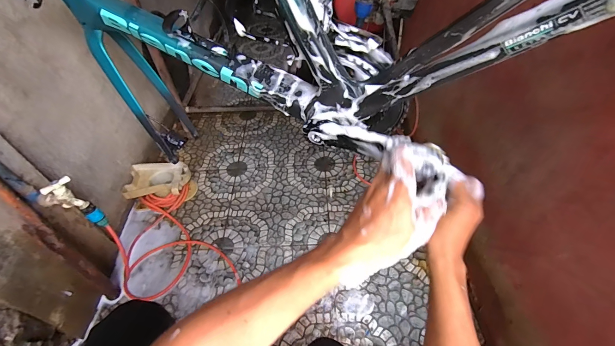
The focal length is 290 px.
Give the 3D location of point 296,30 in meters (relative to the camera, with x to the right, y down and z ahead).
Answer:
(-0.015, -0.187, 0.385)

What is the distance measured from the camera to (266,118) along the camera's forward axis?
1.532 meters

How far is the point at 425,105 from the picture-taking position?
117.5 cm

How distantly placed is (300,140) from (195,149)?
49.8 centimetres

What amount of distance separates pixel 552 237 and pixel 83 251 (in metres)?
1.220

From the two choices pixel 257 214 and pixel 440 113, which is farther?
pixel 257 214

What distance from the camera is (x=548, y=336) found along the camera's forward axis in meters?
0.605

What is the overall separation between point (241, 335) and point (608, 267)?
589mm

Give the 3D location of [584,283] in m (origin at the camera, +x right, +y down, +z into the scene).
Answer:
(0.497, 0.198, 0.526)

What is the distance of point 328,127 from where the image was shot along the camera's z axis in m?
0.426

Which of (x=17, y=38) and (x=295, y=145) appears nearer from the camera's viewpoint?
(x=17, y=38)

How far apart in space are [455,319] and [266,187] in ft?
3.089

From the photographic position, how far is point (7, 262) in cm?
65.9

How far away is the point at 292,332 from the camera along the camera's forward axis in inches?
33.86

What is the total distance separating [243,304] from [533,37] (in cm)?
34.8

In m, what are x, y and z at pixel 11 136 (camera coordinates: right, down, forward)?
(-0.766, -0.095, 0.759)

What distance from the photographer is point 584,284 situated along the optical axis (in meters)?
0.525

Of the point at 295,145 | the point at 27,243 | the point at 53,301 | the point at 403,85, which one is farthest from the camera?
the point at 295,145

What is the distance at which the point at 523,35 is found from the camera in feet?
0.751

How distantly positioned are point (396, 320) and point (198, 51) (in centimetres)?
86.1

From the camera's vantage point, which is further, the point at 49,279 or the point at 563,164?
the point at 49,279

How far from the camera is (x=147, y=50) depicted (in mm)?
1158

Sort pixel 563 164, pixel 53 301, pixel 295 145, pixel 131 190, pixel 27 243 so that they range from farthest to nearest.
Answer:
pixel 295 145, pixel 131 190, pixel 53 301, pixel 27 243, pixel 563 164
